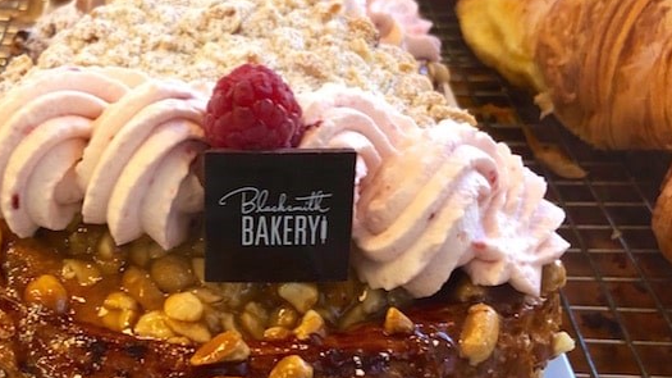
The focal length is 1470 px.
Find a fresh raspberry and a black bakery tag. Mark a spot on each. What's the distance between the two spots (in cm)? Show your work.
Fresh raspberry: pixel (252, 110), depth ≈ 29.9 cm
Black bakery tag: pixel (278, 214), depth ≈ 30.5 cm
Offset in the image plane ≈ 2.2 cm
Depth offset = 30.5 - 29.9 = 0.6 cm
Straight-line distance = √(offset in the image plane² + depth offset²) = √(2.2² + 0.6²) = 2.3 cm
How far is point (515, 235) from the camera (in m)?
0.322
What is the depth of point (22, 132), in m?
0.315
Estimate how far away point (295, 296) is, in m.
0.311
